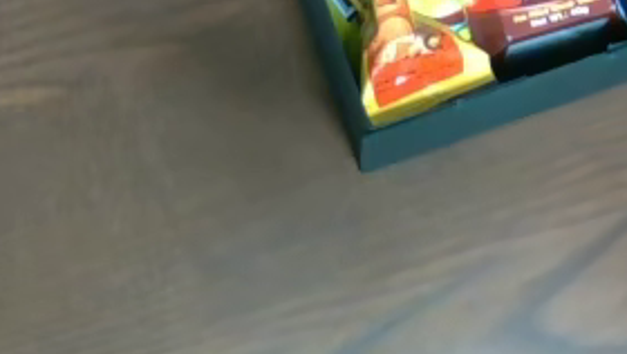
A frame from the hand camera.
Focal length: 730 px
In camera coordinates, the surface at column 204, row 247 has a depth of 40.2 centimeters.
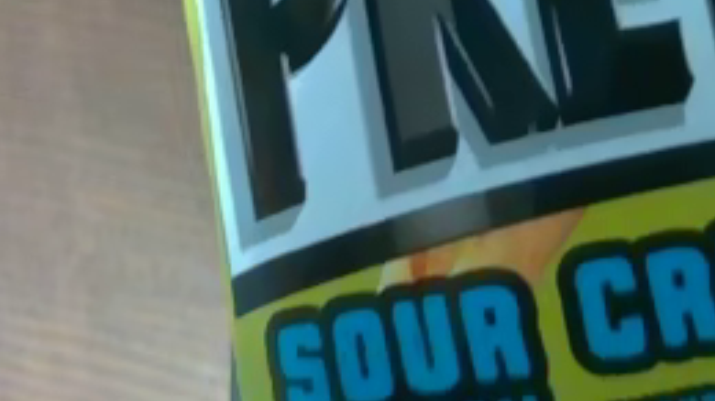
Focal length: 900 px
In camera coordinates, the surface at column 598, row 317 has a depth of 6.0 centimeters.
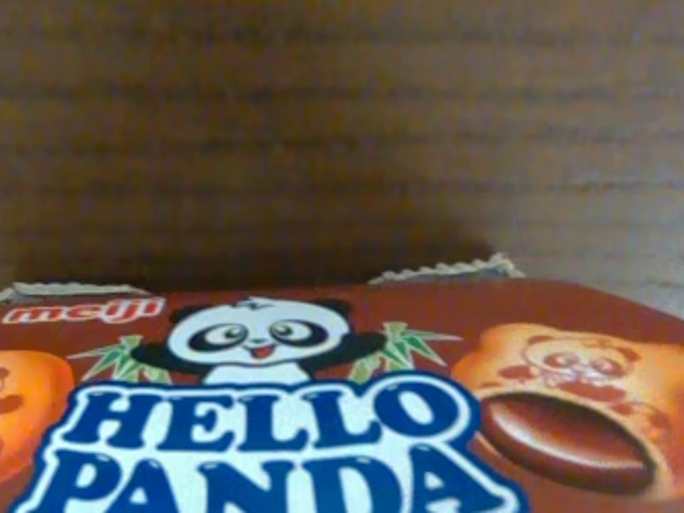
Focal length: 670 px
In camera coordinates, the surface at column 637, row 345 has a depth of 6.6 centimeters.
